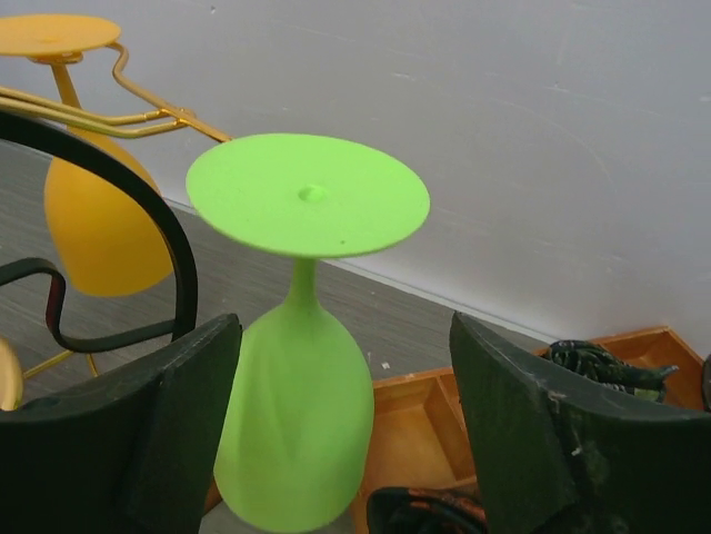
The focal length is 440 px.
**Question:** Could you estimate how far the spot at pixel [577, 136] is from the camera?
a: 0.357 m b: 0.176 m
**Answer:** a

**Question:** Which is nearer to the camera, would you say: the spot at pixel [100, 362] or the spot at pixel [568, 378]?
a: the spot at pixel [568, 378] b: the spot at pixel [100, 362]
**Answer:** a

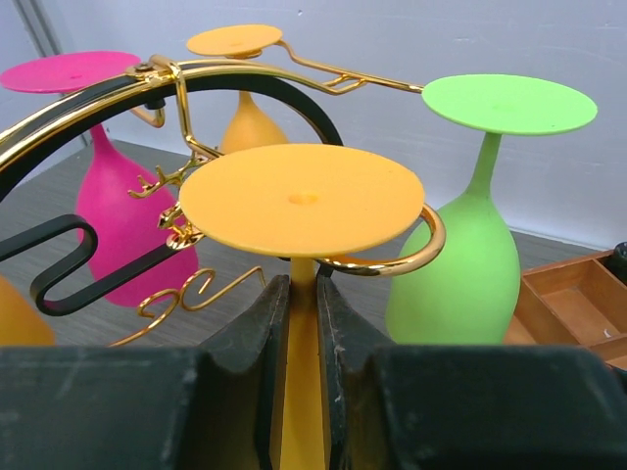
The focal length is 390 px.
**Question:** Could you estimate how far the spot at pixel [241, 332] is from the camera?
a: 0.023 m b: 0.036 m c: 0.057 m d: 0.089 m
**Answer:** d

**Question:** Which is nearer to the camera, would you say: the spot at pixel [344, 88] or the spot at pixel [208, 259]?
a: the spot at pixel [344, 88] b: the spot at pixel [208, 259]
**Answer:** a

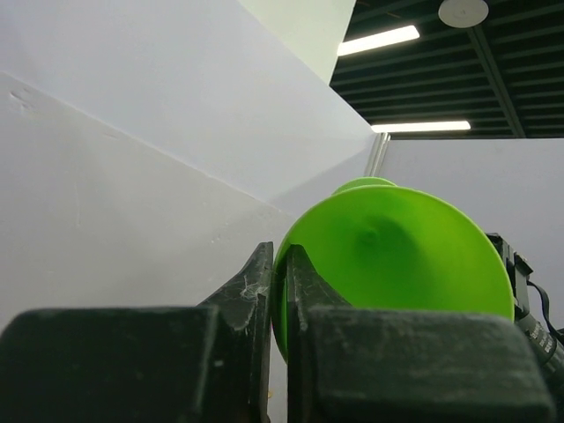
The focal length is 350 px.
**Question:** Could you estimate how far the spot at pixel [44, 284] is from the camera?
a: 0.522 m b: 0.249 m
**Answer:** a

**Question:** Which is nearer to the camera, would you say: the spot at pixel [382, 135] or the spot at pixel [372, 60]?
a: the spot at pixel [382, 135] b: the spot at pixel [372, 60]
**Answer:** a

